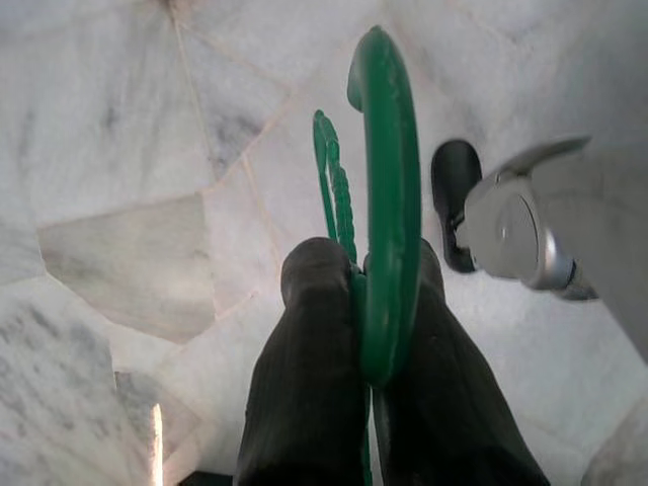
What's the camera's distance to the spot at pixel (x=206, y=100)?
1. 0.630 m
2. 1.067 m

1. 0.630 m

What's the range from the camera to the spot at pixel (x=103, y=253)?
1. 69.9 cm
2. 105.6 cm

1. 69.9 cm

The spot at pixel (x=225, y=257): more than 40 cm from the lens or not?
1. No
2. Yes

2. Yes

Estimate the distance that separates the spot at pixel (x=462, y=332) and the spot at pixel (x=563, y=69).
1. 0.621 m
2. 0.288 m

1. 0.621 m

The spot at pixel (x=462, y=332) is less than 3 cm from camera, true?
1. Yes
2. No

2. No

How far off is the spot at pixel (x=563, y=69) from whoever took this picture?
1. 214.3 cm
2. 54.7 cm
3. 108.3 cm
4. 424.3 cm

2. 54.7 cm

